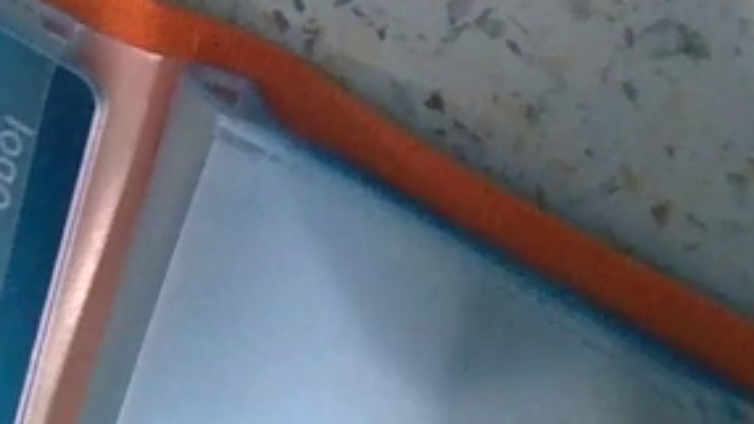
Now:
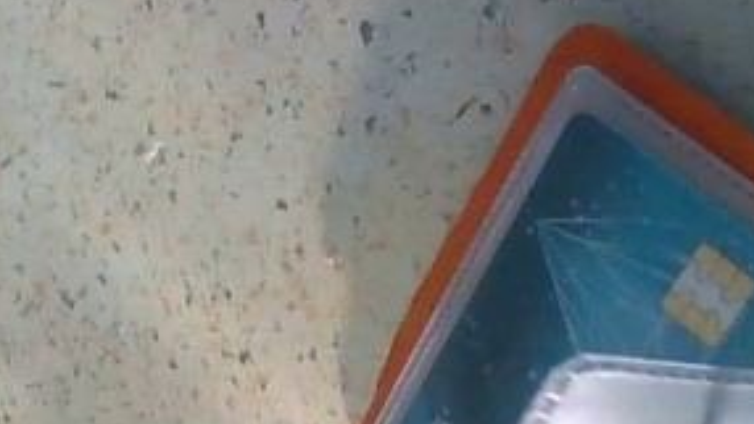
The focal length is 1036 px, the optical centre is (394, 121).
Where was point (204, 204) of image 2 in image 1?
out of view
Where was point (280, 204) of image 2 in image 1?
out of view
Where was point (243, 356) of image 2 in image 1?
out of view
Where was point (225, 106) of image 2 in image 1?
out of view
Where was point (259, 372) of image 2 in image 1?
out of view
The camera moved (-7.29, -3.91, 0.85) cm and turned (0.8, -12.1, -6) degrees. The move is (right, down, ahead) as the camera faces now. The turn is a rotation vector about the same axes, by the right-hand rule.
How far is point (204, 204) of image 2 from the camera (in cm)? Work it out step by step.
In image 1: out of view, so can't triangulate
Depth by eye ≈ 21.5 cm
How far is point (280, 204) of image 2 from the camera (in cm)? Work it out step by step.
In image 1: out of view, so can't triangulate
Depth by eye ≈ 19.9 cm
